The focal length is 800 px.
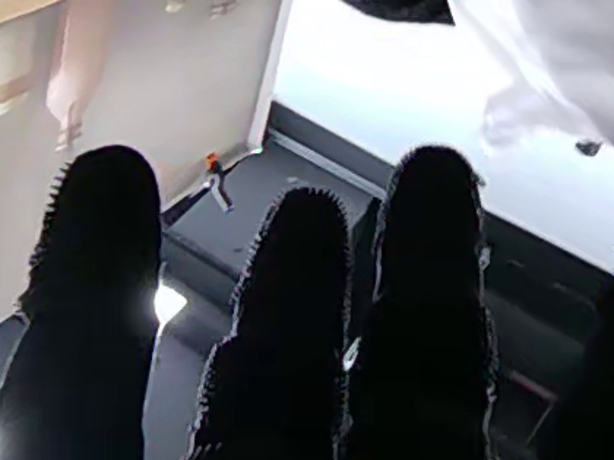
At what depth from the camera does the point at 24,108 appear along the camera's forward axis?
88.0cm

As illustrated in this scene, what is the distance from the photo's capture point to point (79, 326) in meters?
0.109

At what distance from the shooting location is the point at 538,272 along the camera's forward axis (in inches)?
113.84

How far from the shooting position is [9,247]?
0.989 meters

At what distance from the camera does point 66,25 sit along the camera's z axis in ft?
2.827

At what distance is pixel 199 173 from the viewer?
1254 millimetres
